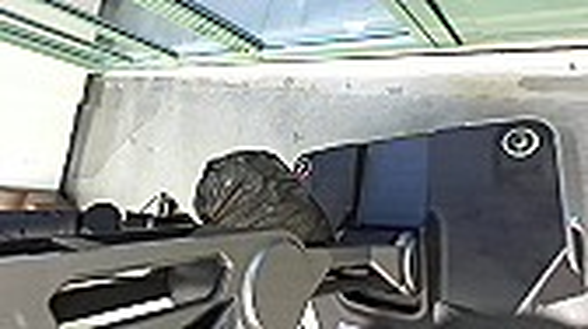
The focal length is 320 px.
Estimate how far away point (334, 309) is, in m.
0.735
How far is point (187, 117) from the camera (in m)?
2.080
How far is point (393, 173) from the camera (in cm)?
72.7
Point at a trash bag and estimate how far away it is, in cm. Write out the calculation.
Pixel: (253, 194)
Endpoints: (201, 181), (314, 201)
Span in pixels = √((314 − 201)² + (201 − 181)²) = 115 px
True span ≈ 23.2 cm
Distance from the camera = focal length × true span ÷ span in pixels = 320 × 23.2 ÷ 115 = 64.6 cm
